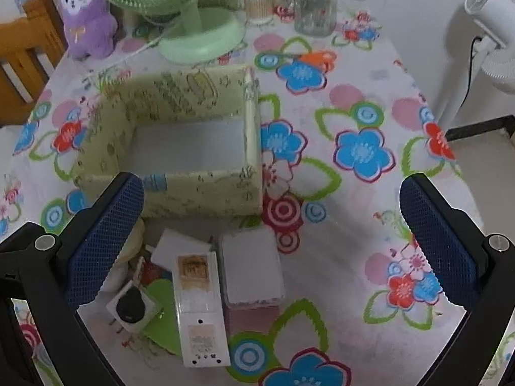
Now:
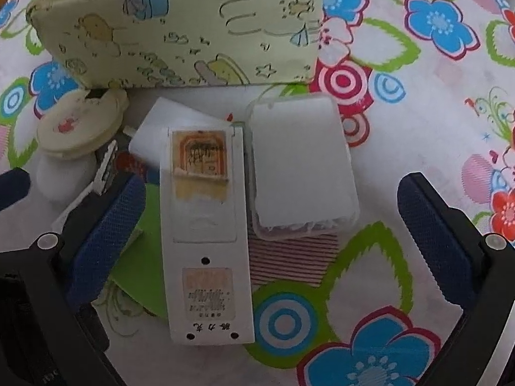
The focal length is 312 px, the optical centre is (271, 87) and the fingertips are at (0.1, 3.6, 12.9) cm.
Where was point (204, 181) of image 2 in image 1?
[196, 281]
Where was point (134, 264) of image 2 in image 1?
[159, 324]
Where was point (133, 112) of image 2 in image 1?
[149, 233]
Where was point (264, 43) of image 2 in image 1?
[226, 199]
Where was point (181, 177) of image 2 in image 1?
[184, 279]
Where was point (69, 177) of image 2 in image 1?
[114, 277]
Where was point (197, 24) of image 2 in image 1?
[184, 194]
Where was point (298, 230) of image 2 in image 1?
[253, 304]
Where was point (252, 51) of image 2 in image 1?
[220, 204]
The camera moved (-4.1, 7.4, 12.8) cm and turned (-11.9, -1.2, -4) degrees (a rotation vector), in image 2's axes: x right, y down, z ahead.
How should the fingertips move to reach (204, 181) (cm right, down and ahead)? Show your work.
Match in image 1: (196, 281)
Lens distortion: too large to triangulate
Depth by eye ≈ 14.9 cm
Right of the camera ≈ -3.4 cm
Down from the camera ≈ 4.7 cm
From the fingertips = (right, down, depth) − fingertips = (-3.4, 4.7, 14.9) − (0.1, 3.6, 12.9) = (-3.5, 1.1, 2.0) cm
Between the fingers? no
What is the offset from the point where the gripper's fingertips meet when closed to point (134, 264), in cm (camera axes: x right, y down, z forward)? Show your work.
Match in image 1: (159, 324)
Lens distortion: too large to triangulate
Depth by eye ≈ 15.7 cm
Right of the camera ≈ -8.5 cm
Down from the camera ≈ 11.0 cm
From the fingertips = (right, down, depth) − fingertips = (-8.5, 11.0, 15.7) − (0.1, 3.6, 12.9) = (-8.6, 7.4, 2.8) cm
Between the fingers? no
